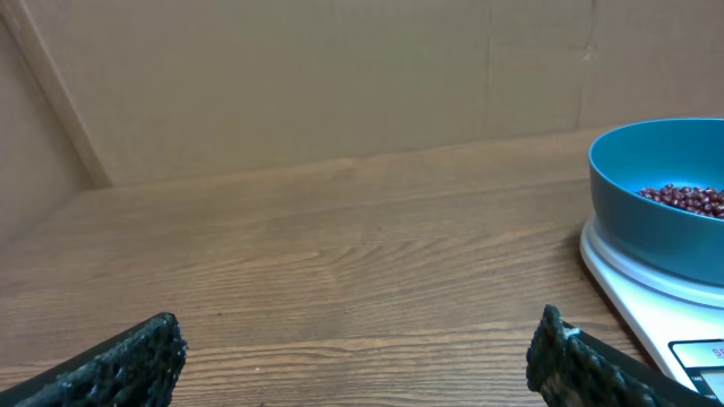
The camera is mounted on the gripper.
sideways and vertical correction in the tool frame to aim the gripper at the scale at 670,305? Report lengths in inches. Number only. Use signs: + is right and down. 8.5, 4.1
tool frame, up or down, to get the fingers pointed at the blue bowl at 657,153 down
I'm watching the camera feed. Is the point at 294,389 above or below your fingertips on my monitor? below
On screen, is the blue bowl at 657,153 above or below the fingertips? above
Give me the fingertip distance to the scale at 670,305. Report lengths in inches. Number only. 10.8
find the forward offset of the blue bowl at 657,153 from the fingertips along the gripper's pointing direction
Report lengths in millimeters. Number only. 251
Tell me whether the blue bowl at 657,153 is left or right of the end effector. right
